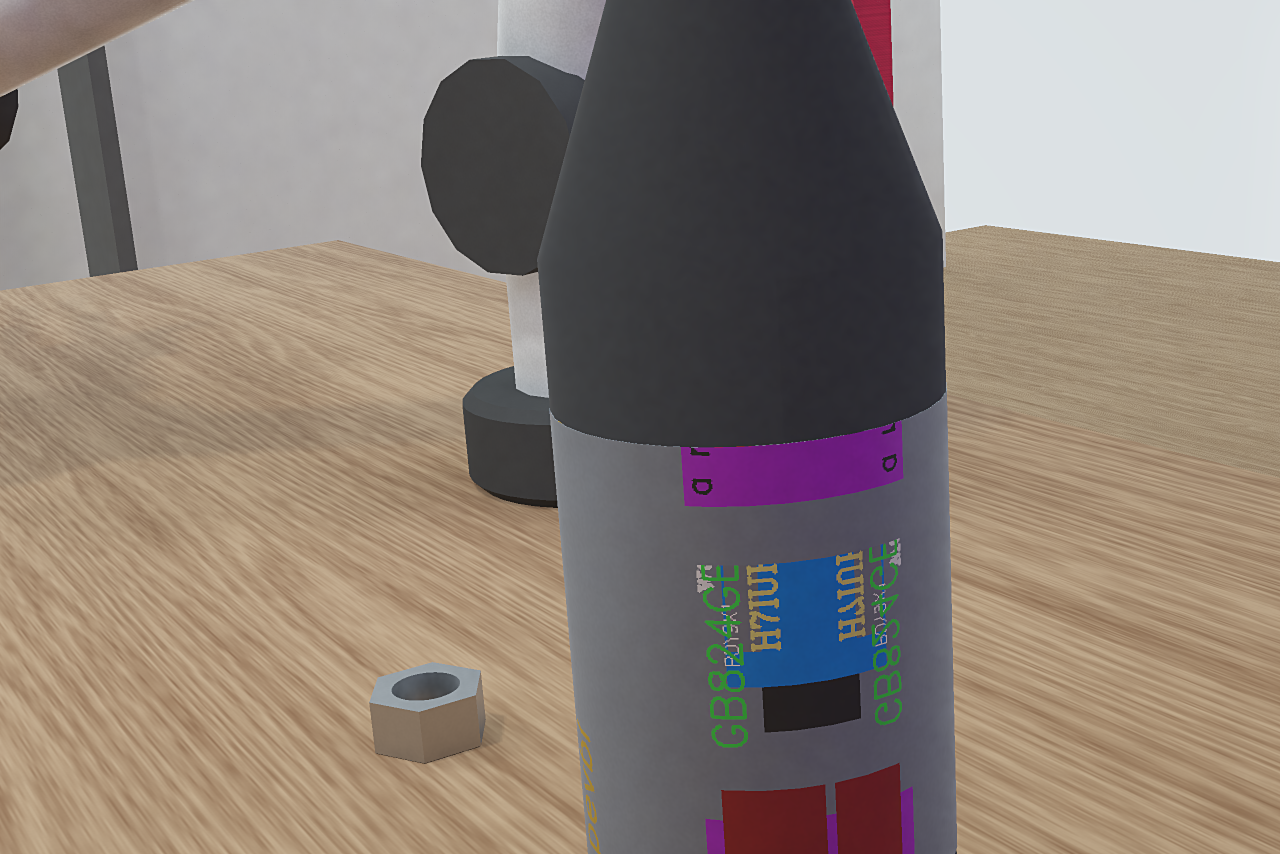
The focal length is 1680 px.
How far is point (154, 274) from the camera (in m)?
1.158
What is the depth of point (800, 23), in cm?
22.6
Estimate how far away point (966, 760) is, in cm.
38.2
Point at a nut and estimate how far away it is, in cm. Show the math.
Location: (428, 712)
Edges: (371, 719), (483, 706)
Span in the image = sqrt((483 - 371)^2 + (719 - 706)^2) = 113 px
True span ≈ 2.7 cm
Depth = focal length * true span / span in the image = 1680 * 2.7 / 113 = 40.1 cm
